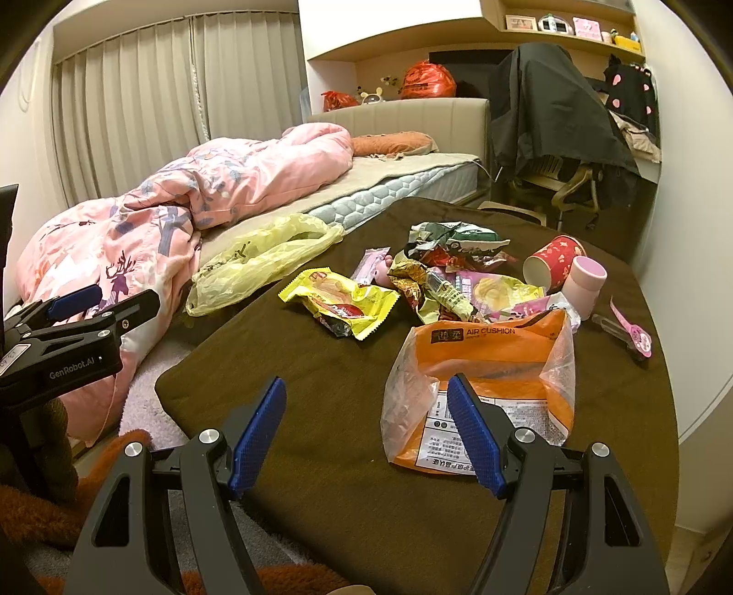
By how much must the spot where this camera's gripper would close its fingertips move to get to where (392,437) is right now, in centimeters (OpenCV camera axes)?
(1.7, 5.6, 5.8)

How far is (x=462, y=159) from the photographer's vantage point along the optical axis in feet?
3.698

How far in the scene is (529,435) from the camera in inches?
2.69

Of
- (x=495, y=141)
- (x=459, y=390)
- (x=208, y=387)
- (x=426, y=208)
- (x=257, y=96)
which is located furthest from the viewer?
(x=257, y=96)

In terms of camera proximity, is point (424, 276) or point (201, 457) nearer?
point (201, 457)

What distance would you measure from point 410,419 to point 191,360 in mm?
232

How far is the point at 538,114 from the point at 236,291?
1153mm

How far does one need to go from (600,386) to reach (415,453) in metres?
0.209

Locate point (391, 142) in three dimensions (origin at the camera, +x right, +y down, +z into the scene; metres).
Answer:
(0.129, -0.846, 1.272)

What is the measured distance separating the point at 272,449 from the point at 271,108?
3049 millimetres

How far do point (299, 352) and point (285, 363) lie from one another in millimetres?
18

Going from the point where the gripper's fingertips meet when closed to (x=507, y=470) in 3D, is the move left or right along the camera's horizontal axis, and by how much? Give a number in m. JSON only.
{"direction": "right", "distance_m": 0.037}

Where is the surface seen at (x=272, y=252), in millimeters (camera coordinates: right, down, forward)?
(-155, -90, 442)

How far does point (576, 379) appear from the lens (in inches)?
8.68

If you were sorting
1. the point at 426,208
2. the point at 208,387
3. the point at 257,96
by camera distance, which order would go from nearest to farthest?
1. the point at 208,387
2. the point at 426,208
3. the point at 257,96

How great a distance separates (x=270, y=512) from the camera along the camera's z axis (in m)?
0.156

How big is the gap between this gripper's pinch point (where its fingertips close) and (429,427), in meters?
0.086

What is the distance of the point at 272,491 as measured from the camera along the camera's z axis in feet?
0.545

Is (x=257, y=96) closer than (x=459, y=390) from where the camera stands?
No

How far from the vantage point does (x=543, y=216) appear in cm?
102.0

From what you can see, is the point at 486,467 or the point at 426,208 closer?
the point at 486,467

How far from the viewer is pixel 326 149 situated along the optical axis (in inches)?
30.50

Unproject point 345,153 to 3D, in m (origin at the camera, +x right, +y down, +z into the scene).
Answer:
(-0.089, -0.638, 1.043)

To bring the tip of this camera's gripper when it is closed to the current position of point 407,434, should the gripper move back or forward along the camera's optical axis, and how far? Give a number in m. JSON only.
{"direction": "forward", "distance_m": 0.055}

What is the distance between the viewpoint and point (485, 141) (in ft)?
3.885

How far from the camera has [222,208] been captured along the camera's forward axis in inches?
21.76

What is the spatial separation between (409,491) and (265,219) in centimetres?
59.9
